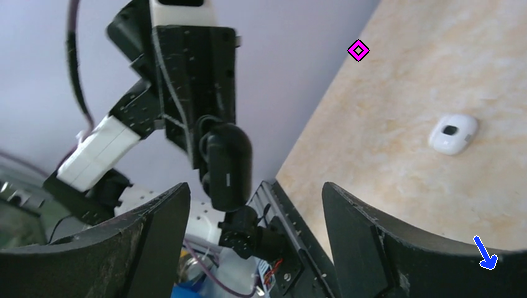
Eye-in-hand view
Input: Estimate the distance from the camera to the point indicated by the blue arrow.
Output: 1.7 inches
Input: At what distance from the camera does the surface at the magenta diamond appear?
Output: 27.6 inches
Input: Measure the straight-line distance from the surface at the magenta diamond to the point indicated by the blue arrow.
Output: 29.3 inches
